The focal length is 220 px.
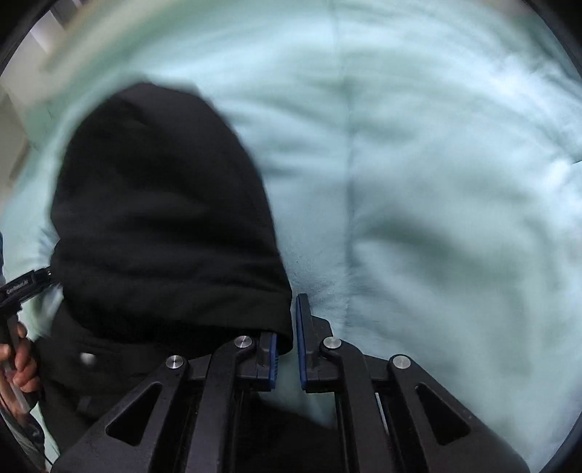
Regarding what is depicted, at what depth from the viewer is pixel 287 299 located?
11.7cm

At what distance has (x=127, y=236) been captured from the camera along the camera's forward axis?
111mm

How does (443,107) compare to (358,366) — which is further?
(443,107)

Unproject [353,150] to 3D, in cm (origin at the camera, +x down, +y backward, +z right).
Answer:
(-6.8, -15.4, 4.7)

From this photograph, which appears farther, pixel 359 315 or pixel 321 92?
pixel 321 92

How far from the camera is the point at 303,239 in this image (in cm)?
14.7

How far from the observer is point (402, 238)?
133 millimetres

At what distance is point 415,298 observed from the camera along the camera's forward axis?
123 millimetres

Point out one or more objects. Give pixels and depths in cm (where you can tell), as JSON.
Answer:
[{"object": "quilted mint cover", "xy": [436, 181], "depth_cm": 13.4}, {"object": "pale wall", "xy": [14, 120]}]

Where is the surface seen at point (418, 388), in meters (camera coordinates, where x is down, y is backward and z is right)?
(0.049, -0.055, 0.043)

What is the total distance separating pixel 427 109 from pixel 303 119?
0.372 ft

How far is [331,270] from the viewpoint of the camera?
0.139 meters

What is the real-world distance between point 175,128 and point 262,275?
12.2 centimetres

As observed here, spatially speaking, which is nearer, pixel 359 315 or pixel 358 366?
pixel 358 366

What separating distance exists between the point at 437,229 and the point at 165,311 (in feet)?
0.560

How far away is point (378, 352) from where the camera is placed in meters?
0.120

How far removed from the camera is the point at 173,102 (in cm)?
14.8

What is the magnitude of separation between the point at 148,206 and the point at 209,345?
0.293 ft
